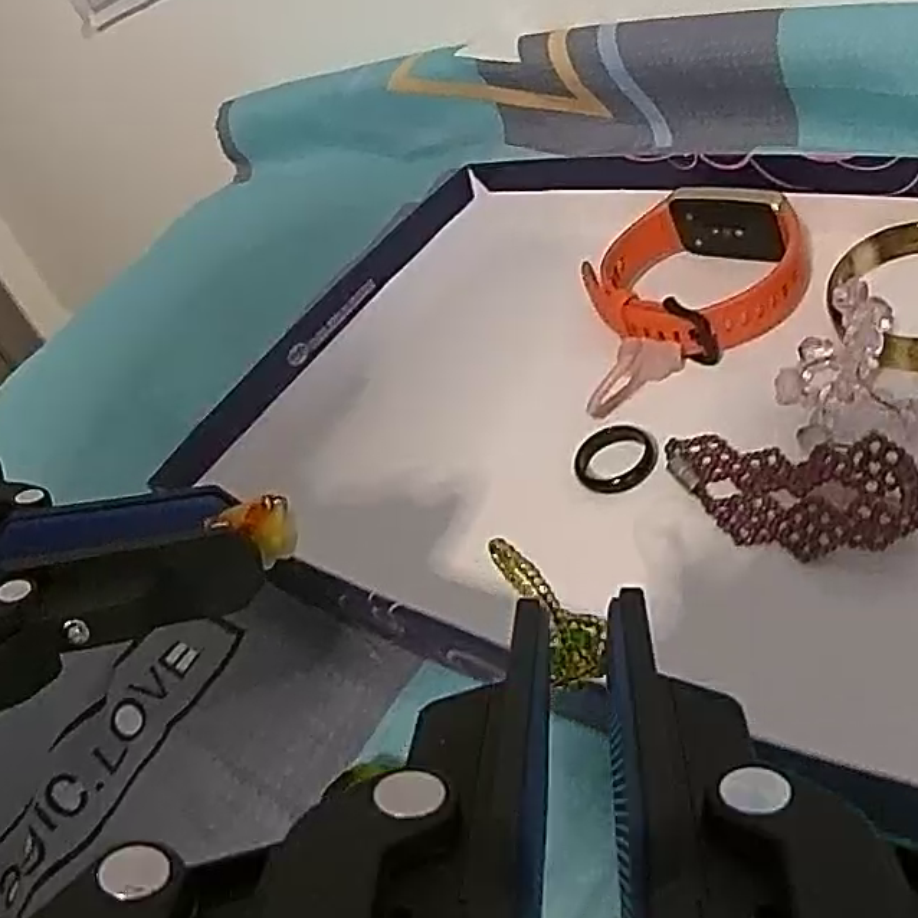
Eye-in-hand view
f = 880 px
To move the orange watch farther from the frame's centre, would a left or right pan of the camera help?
left

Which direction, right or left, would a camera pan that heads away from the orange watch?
left

